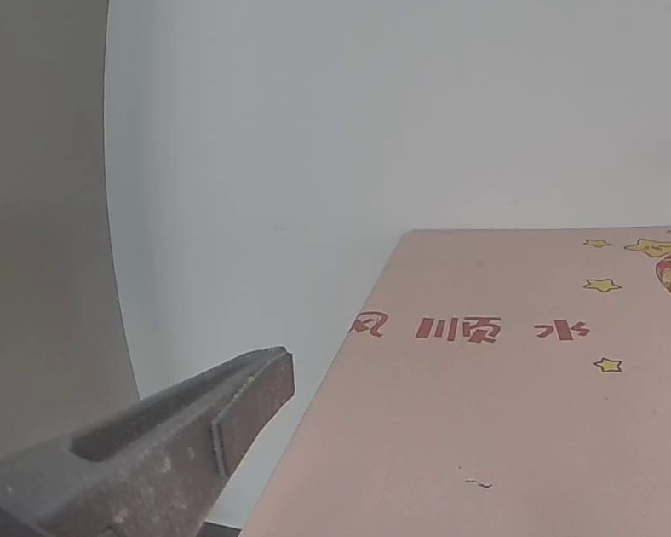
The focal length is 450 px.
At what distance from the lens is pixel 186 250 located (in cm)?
79.2

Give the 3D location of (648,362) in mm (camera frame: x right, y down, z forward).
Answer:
(206, 78, 262)

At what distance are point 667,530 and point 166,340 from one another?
840mm

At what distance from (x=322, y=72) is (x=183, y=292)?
450 mm

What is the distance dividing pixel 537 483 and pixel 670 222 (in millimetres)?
581

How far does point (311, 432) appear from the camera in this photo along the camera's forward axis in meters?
0.26

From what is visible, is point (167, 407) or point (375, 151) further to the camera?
point (375, 151)

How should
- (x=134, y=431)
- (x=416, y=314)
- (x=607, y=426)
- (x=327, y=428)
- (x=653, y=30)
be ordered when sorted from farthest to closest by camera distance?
(x=653, y=30), (x=416, y=314), (x=327, y=428), (x=607, y=426), (x=134, y=431)

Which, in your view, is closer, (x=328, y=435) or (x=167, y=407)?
(x=167, y=407)

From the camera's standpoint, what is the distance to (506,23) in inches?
21.45

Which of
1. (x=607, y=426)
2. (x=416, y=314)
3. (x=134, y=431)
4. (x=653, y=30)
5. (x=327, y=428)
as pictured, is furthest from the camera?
(x=653, y=30)

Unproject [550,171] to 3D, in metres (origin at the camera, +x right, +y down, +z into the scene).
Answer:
(0.312, -0.134, 0.594)

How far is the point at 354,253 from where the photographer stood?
2.326 feet

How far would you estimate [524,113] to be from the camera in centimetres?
57.9

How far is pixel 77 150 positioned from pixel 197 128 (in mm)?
243

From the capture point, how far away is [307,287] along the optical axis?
0.75 metres

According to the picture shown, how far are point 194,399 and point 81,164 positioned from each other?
1.746 feet

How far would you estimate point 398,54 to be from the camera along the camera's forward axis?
0.60 metres

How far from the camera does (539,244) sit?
0.55m

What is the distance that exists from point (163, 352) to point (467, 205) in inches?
24.41

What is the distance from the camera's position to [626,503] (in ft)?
0.55

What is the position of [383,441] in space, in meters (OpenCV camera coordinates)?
(0.022, 0.095, 0.246)

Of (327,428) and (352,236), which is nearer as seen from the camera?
(327,428)
